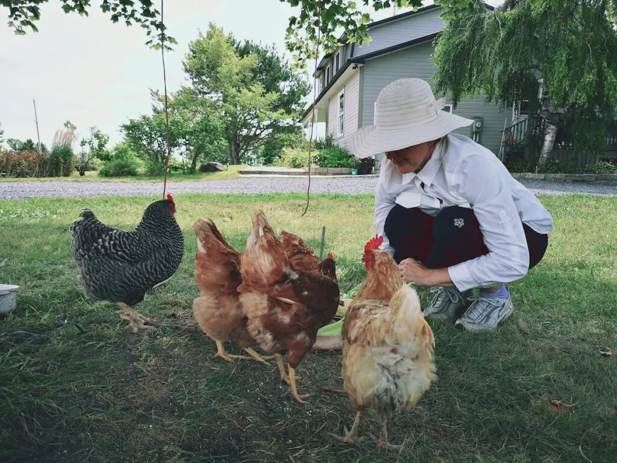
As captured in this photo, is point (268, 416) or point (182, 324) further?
point (182, 324)

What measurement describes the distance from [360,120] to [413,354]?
16302 millimetres

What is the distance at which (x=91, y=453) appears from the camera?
5.62ft

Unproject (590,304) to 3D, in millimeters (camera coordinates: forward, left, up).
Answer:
(3205, -2313, -595)

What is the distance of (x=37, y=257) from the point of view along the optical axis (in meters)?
4.24

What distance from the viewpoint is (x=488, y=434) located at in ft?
6.15

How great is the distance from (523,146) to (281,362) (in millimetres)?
17166

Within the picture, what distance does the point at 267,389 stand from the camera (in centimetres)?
227

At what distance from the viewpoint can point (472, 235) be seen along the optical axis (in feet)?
8.12

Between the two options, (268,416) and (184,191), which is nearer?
(268,416)

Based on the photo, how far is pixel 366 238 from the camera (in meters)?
5.26

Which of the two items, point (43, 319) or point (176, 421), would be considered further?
point (43, 319)

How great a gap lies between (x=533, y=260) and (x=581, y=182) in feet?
41.1

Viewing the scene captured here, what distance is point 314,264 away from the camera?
8.80 feet

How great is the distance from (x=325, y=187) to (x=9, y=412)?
32.6ft

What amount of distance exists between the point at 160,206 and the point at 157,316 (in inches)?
34.9

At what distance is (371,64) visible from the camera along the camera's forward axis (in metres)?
16.9

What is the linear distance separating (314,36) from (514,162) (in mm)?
14607

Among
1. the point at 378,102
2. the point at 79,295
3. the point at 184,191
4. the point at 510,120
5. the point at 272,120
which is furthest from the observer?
the point at 272,120

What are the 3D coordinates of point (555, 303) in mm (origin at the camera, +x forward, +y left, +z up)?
(3234, -2045, -595)

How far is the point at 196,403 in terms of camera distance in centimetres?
206

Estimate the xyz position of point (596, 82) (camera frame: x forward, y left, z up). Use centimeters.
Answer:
(1184, -873, 450)

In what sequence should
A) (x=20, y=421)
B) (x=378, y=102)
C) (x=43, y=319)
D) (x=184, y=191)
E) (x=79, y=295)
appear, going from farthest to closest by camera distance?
1. (x=184, y=191)
2. (x=79, y=295)
3. (x=43, y=319)
4. (x=378, y=102)
5. (x=20, y=421)
